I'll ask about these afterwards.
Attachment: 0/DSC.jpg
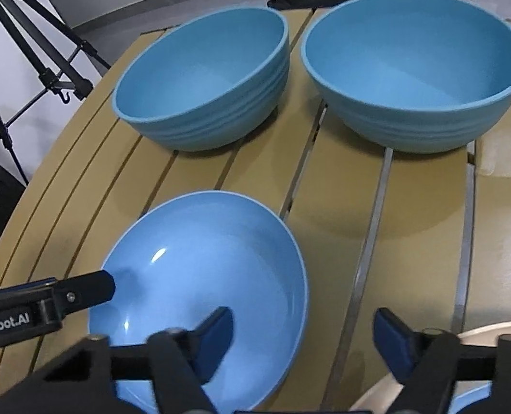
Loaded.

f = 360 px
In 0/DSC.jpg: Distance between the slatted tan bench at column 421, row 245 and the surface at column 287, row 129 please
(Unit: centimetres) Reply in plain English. I get 14.0 centimetres.
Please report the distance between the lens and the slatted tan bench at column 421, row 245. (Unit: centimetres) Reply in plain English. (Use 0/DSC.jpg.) I'd estimate 19.1 centimetres.
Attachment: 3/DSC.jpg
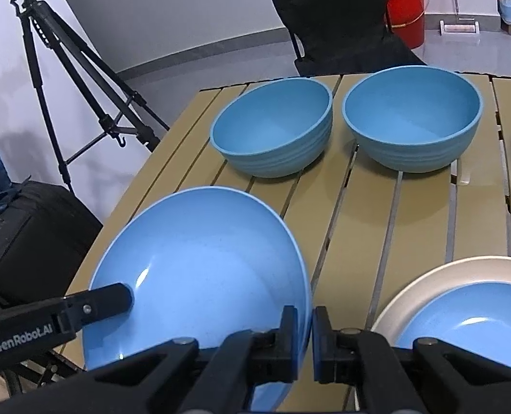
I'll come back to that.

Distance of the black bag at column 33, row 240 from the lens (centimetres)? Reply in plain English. Its depth is about 57.9 centimetres.
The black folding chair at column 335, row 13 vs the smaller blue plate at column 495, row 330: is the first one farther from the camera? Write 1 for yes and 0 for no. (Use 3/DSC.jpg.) 1
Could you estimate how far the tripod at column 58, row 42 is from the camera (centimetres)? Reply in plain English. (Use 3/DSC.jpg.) Estimated at 69.8 centimetres.
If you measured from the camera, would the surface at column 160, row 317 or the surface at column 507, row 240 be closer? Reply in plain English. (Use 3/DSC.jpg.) The surface at column 160, row 317, by the look of it.
